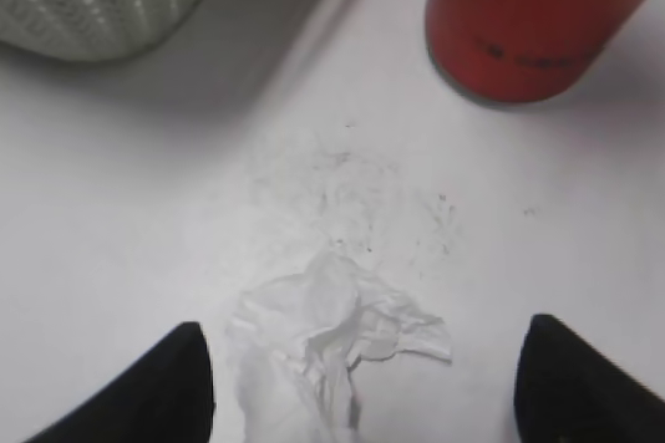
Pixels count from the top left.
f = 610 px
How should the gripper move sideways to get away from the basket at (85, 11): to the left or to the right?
right

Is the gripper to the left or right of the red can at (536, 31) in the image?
left

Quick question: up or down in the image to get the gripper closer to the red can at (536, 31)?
up

